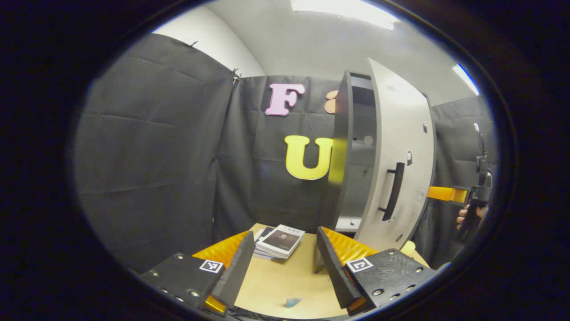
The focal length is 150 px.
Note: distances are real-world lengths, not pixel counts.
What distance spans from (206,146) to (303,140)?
590 mm

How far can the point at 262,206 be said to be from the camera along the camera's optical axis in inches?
30.44

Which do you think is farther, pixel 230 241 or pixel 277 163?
pixel 277 163

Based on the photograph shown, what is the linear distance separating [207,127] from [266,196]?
61.1cm

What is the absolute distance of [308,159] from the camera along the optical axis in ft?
2.479

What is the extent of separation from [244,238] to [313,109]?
2.556 ft

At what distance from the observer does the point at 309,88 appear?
0.740 metres

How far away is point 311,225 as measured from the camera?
29.71 inches

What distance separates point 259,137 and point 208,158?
1.164 feet

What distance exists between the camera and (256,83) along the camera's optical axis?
76.9 centimetres

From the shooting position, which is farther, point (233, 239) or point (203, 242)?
point (203, 242)

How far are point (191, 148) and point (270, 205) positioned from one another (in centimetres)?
62.6

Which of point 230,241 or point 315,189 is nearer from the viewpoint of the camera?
point 230,241

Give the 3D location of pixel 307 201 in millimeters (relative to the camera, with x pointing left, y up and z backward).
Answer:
(-130, -247, -755)

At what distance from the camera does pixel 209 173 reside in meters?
0.804

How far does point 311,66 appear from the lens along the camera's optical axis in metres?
1.127

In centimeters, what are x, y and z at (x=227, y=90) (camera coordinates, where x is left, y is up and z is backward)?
(38.0, 54.7, -79.7)

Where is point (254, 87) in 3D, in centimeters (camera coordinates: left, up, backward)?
(18.3, 53.1, -77.1)

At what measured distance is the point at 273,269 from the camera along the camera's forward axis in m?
0.463

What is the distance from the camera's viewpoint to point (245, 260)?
0.105m

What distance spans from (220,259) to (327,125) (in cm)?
79.2
